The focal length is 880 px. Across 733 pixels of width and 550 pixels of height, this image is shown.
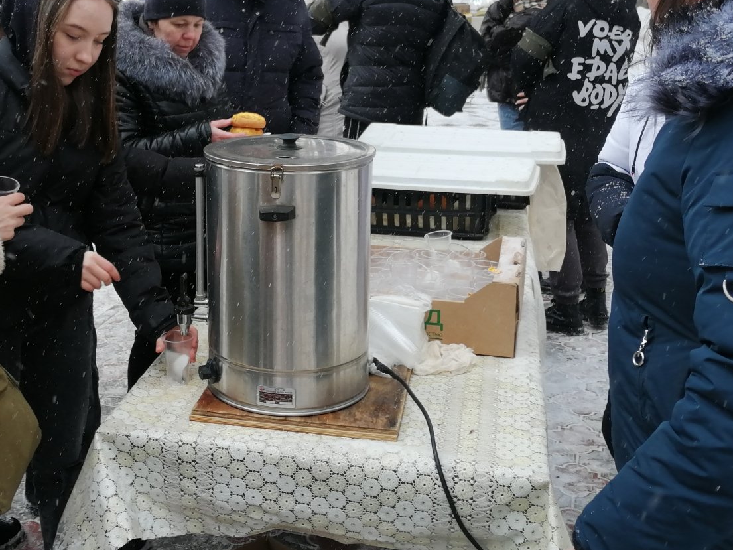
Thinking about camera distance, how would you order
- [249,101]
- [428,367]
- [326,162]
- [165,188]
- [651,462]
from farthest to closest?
1. [249,101]
2. [165,188]
3. [428,367]
4. [326,162]
5. [651,462]

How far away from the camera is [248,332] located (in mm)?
1818

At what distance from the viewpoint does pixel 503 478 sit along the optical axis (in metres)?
1.76

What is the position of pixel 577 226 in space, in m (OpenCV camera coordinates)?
(1.15, -0.28, 5.06)

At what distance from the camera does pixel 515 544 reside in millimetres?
1817

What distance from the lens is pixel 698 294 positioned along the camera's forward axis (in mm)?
1270

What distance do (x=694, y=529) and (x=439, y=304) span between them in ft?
3.45

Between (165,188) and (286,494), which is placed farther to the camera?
(165,188)

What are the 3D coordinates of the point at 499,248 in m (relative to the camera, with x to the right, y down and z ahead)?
(0.41, -0.09, 2.87)

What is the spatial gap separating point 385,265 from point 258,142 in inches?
32.5

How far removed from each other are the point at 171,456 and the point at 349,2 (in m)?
3.76

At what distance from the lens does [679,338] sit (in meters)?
1.45

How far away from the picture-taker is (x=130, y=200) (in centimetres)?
259

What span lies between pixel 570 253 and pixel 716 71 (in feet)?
12.1

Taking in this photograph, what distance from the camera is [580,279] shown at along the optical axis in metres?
5.05

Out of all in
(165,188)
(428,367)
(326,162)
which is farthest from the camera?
(165,188)

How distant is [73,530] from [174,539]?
123 centimetres

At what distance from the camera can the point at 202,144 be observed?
3119mm

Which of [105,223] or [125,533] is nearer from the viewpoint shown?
[125,533]

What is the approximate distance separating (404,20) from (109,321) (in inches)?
96.1

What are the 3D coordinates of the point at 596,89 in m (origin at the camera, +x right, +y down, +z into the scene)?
(1.23, -1.01, 4.90)

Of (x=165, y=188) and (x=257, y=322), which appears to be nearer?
(x=257, y=322)

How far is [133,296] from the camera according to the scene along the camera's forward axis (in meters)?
2.53
